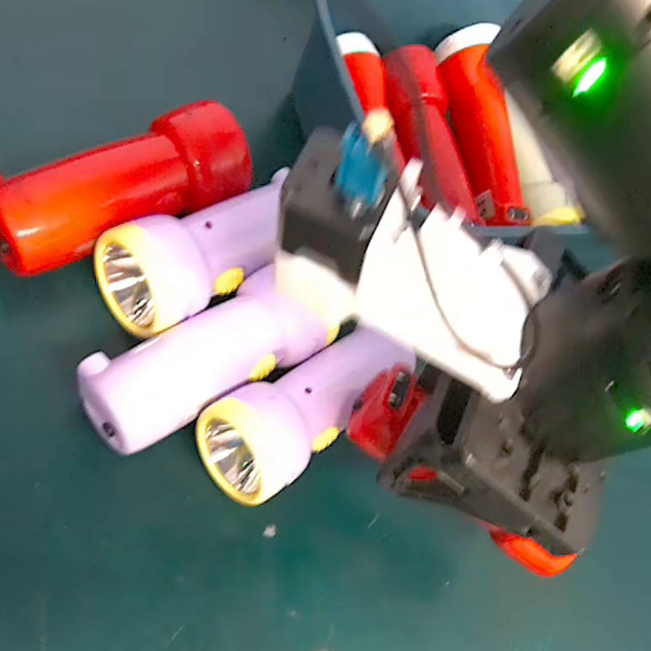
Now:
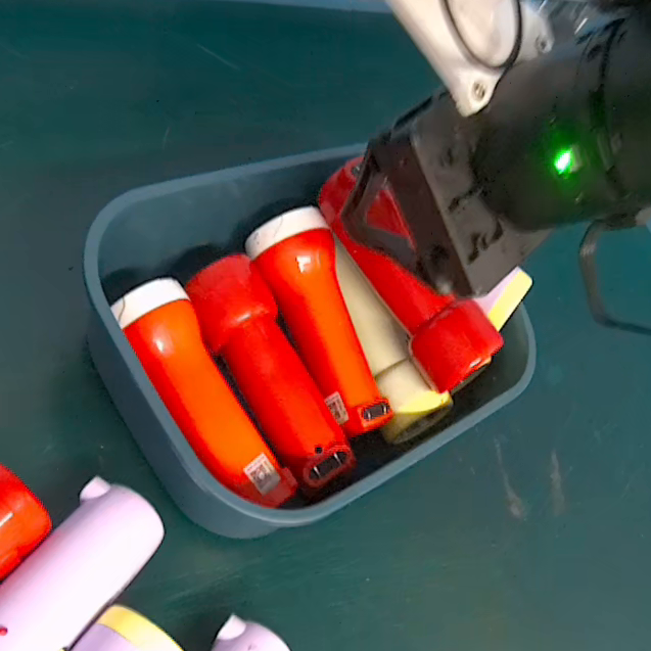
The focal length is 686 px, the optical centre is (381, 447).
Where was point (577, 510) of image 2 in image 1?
out of view
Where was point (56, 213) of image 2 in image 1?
out of view
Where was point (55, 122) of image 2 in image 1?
out of view
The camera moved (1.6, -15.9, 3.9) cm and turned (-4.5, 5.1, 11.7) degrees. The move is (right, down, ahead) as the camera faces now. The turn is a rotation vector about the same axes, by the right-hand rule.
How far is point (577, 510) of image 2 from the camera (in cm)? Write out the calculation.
Same point in image 1: out of view, so can't triangulate
Depth ≈ 47.6 cm
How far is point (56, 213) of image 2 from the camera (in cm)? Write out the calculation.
Same point in image 1: out of view, so can't triangulate
Depth ≈ 35.9 cm
